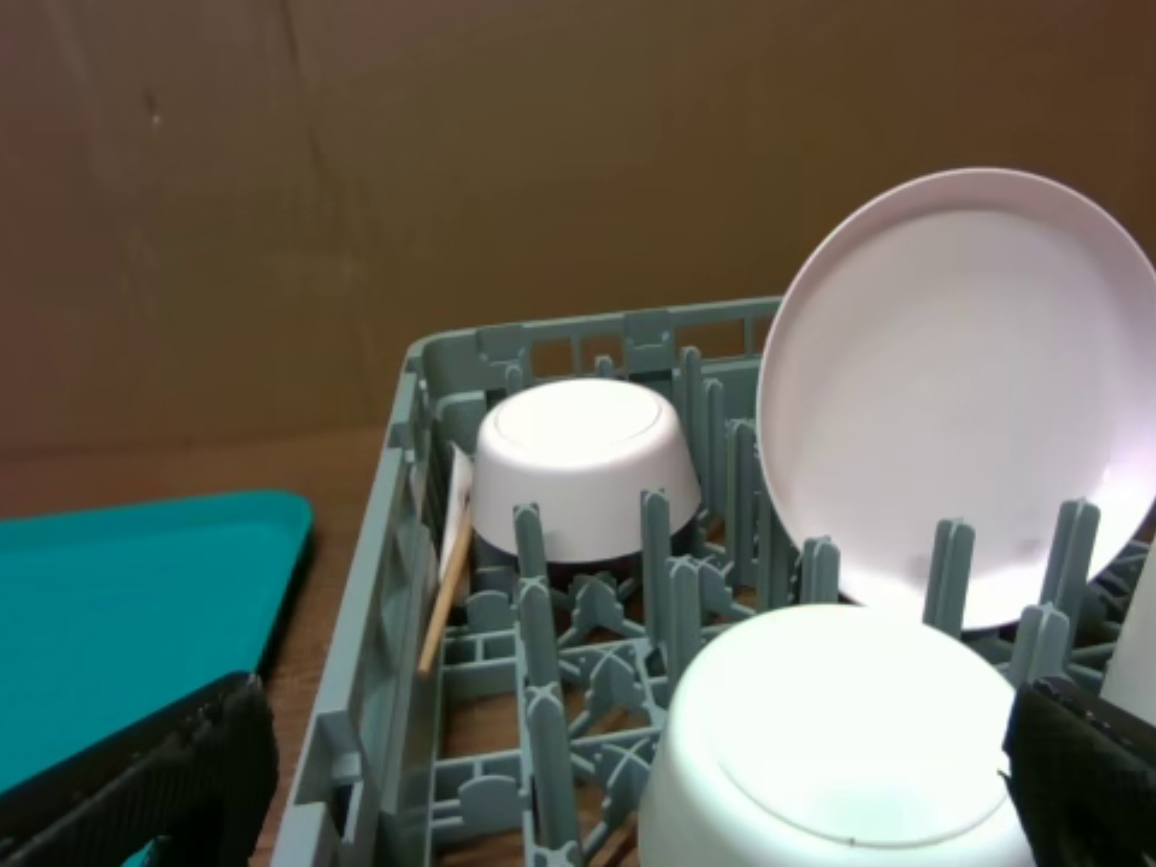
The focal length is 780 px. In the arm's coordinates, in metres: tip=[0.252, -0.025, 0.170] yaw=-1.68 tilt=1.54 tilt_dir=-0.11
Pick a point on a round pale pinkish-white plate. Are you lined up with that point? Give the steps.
Round pale pinkish-white plate: at (971, 369)
Spot straight below the gripper: below the image
Offset right in the image ≈ 0.133 m
Offset up in the image ≈ 0.234 m
Image right, in the arm's axes = (cos(yaw), sin(yaw)) = (cos(-1.68), sin(-1.68)) = (-0.109, -0.994)
Image up, in the arm's axes = (-sin(yaw), cos(yaw)) = (0.994, -0.109)
Move = offset right × image right + offset up × image up = 0.133 × (-0.109, -0.994) + 0.234 × (0.994, -0.109) = (0.218, -0.158) m
Goal = tip + move = (0.252, -0.025) + (0.218, -0.158) = (0.470, -0.183) m
Distance to move = √(0.218² + (-0.158)²) = 0.269 m
Lined up (within 0.02 m)? 0.269 ≥ 0.02, so no
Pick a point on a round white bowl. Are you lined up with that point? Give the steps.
Round white bowl: at (581, 441)
Spot straight below the gripper: below the image
Offset right in the image ≈ -0.034 m
Offset up in the image ≈ 0.242 m
Image right, in the arm's axes = (cos(yaw), sin(yaw)) = (cos(-1.68), sin(-1.68)) = (-0.109, -0.994)
Image up, in the arm's axes = (-sin(yaw), cos(yaw)) = (0.994, -0.109)
Move = offset right × image right + offset up × image up = -0.034 × (-0.109, -0.994) + 0.242 × (0.994, -0.109) = (0.244, 0.007) m
Goal = tip + move = (0.252, -0.025) + (0.244, 0.007) = (0.496, -0.018) m
Distance to move = √(0.244² + 0.007²) = 0.244 m
Lined up (within 0.02 m)? 0.244 ≥ 0.02, so no
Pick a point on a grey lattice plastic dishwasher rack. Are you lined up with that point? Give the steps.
Grey lattice plastic dishwasher rack: at (393, 803)
Spot straight below the gripper: below the image
Offset right in the image ≈ -0.081 m
Offset up in the image ≈ 0.087 m
Image right, in the arm's axes = (cos(yaw), sin(yaw)) = (cos(-1.68), sin(-1.68)) = (-0.109, -0.994)
Image up, in the arm's axes = (-sin(yaw), cos(yaw)) = (0.994, -0.109)
Move = offset right × image right + offset up × image up = -0.081 × (-0.109, -0.994) + 0.087 × (0.994, -0.109) = (0.095, 0.071) m
Goal = tip + move = (0.252, -0.025) + (0.095, 0.071) = (0.347, 0.046) m
Distance to move = √(0.095² + 0.071²) = 0.119 m
Lined up (within 0.02 m)? 0.119 ≥ 0.02, so no
